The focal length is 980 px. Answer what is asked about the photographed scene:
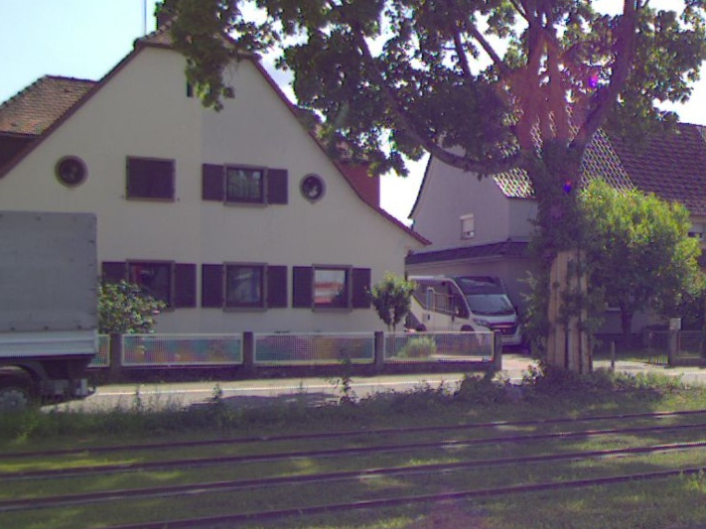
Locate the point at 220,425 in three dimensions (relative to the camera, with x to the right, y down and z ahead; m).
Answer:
(-1.60, 1.94, 12.72)

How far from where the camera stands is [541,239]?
58.0ft

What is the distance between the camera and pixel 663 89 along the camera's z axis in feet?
61.9

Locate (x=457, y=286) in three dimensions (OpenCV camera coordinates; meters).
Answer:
(3.76, 0.75, 34.78)

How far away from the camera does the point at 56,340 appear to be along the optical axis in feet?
46.7

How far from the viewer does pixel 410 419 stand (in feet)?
42.2

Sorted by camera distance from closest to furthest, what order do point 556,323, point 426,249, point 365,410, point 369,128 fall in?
point 365,410 → point 556,323 → point 369,128 → point 426,249

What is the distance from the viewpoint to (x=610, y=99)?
18.6m

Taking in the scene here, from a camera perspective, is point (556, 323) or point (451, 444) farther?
point (556, 323)

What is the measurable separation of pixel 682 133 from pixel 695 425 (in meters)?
35.7

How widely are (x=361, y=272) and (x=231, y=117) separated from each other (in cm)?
579

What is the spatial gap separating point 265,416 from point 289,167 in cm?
1733

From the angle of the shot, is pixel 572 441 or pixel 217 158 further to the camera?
pixel 217 158

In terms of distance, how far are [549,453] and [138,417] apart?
5494 millimetres

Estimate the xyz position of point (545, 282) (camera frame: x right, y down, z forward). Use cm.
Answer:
(354, 32, 1768)

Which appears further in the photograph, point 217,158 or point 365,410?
point 217,158

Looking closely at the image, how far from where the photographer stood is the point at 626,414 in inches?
516

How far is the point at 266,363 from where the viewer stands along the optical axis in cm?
2345

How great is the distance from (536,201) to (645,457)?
8824 mm

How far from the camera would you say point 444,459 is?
31.6ft

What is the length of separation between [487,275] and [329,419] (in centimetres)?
2315

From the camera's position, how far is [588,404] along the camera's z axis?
14.4 metres

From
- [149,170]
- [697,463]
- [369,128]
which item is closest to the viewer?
[697,463]
